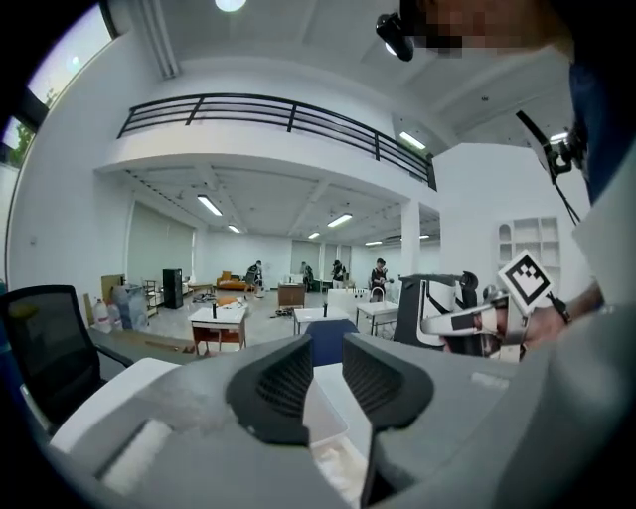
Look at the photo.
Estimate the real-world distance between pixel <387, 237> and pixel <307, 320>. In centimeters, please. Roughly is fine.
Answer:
Around 429 centimeters.
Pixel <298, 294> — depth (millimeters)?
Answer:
Around 4219 millimeters.
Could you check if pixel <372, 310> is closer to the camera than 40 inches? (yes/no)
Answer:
No.
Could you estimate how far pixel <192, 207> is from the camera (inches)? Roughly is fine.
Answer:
Around 131 inches.
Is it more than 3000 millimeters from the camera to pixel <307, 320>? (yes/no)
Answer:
No.
